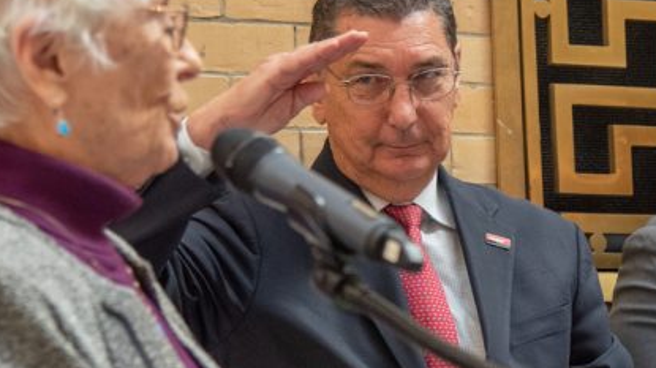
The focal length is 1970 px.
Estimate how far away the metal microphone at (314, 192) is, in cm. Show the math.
Edge pixels: (219, 133), (418, 269)
Real span parallel to the image plane ≈ 21.3 cm
Span in the image = √((418 - 219)² + (269 - 133)²) = 241 px
Distance = focal length × real span / span in the image = 1970 × 21.3 / 241 = 174.1 cm
